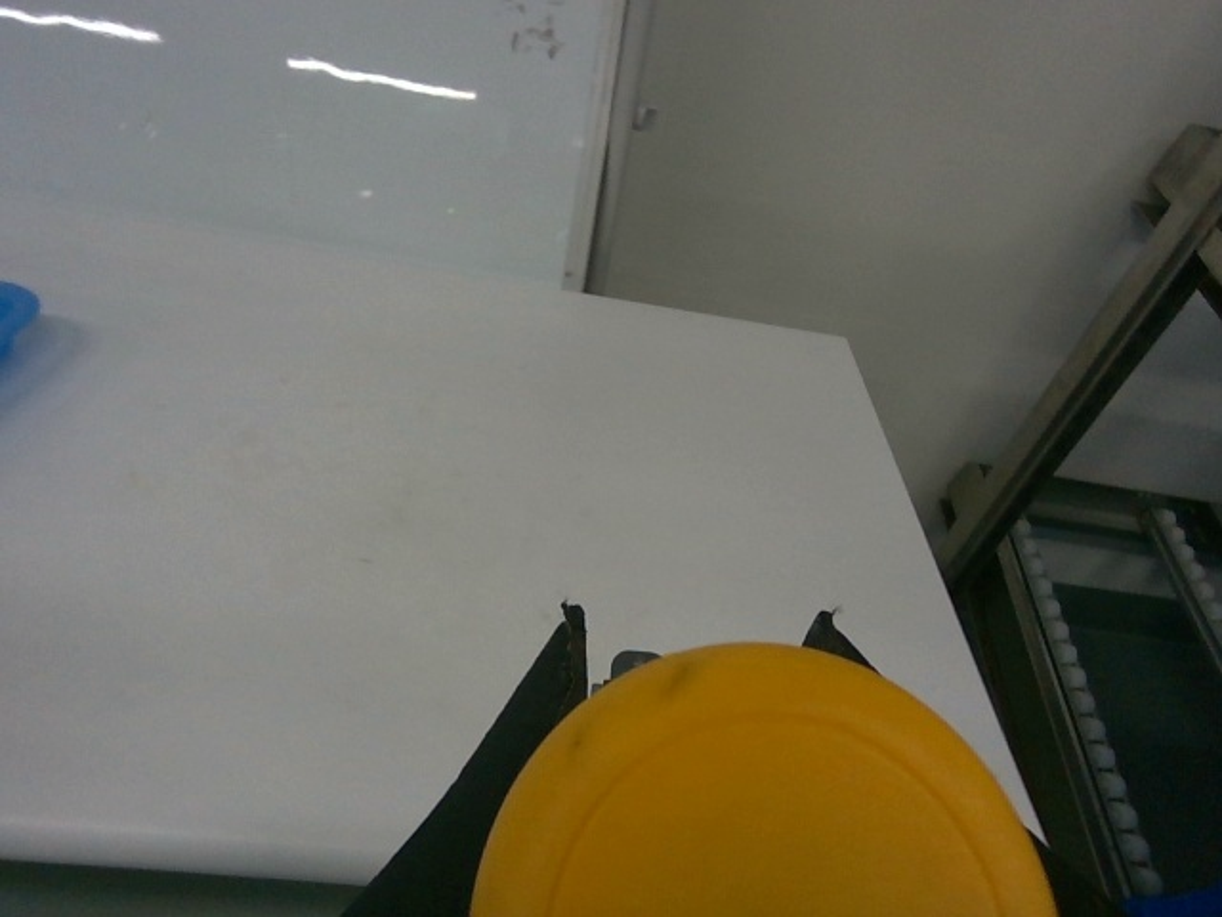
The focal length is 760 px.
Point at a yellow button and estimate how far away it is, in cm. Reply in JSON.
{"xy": [764, 789], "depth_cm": 6.4}
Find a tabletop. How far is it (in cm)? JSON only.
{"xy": [382, 497], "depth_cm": 45.6}
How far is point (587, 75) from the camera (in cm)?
62.1
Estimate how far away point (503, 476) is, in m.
0.489
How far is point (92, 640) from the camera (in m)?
0.357
